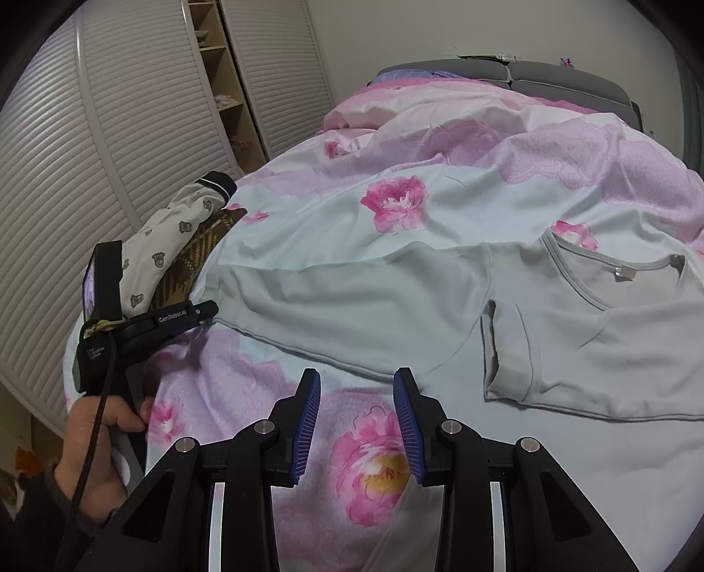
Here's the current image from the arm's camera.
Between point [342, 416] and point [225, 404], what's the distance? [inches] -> 3.8 inches
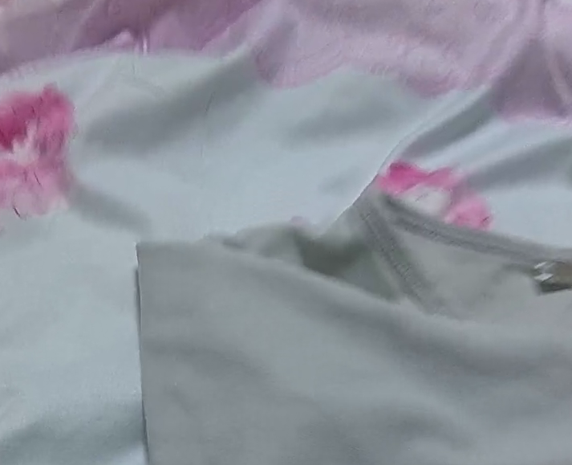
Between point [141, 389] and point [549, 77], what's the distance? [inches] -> 10.4 inches
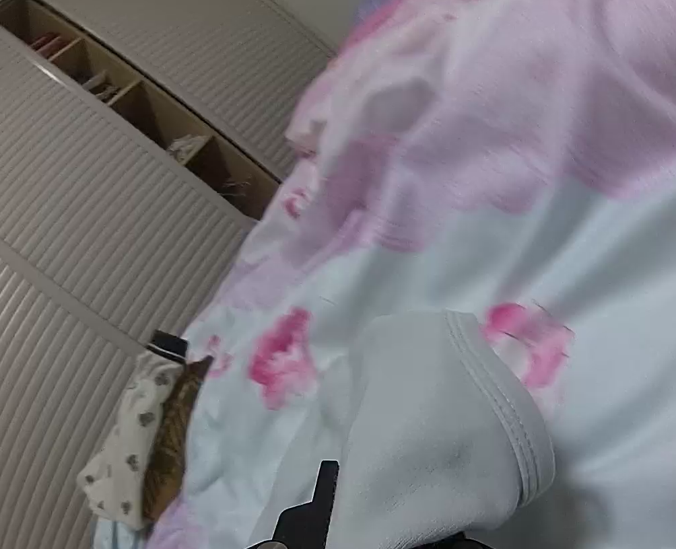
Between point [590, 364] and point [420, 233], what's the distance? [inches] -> 5.0 inches
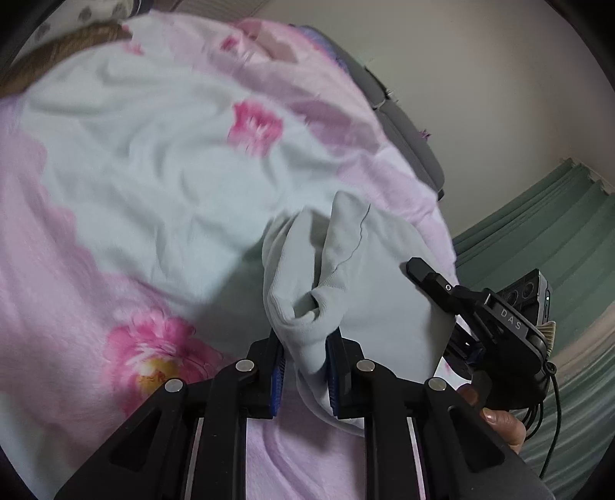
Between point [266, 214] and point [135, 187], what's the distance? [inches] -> 4.6 inches
